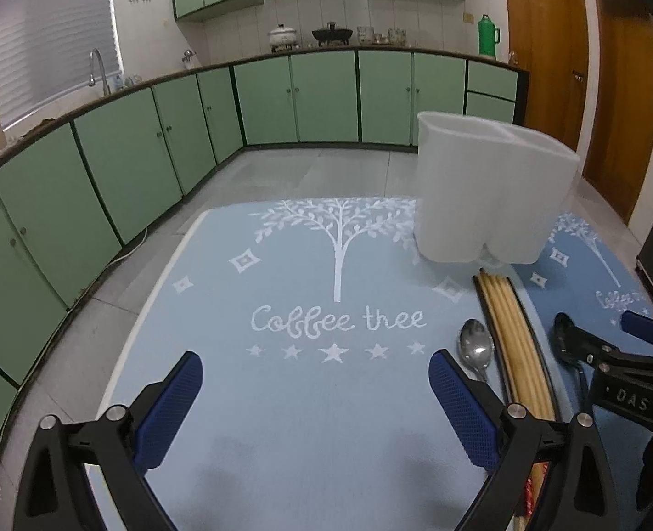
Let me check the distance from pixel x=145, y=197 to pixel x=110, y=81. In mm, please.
About 1000mm.
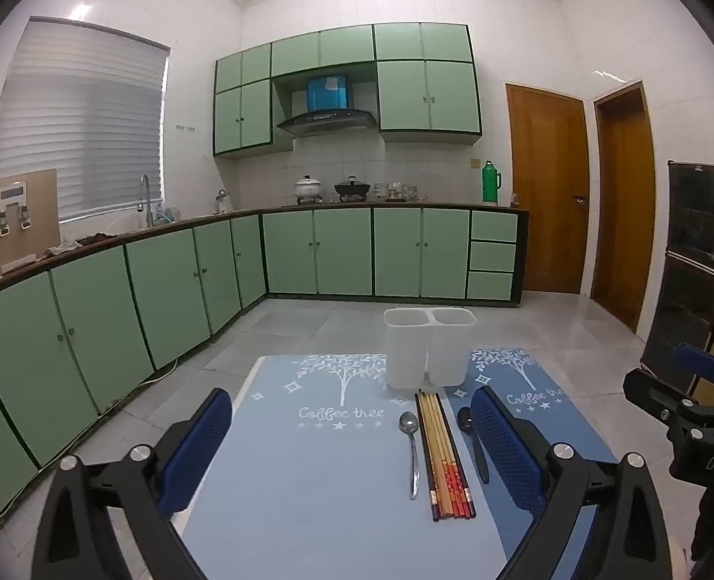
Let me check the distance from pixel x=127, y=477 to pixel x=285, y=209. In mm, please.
About 2412mm.
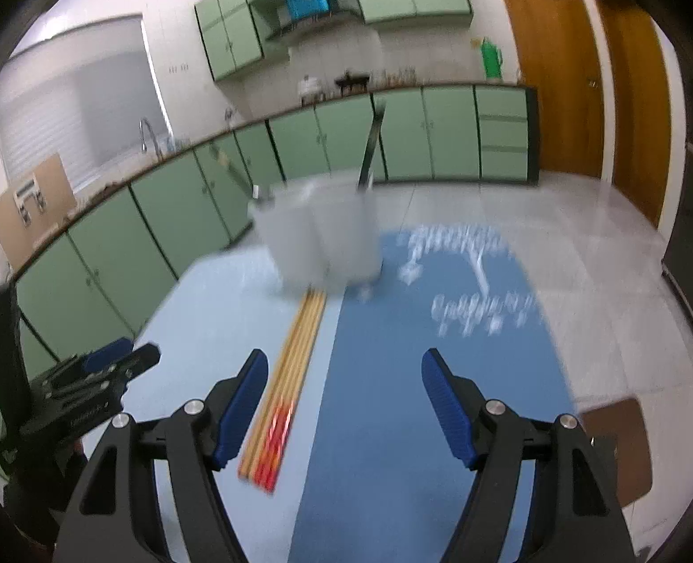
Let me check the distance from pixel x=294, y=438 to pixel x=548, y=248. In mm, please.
About 1392mm.
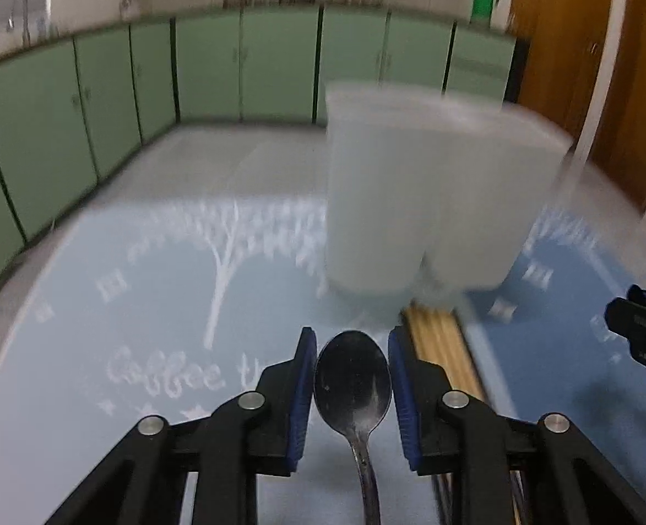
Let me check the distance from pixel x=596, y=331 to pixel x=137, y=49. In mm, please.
About 2056mm.
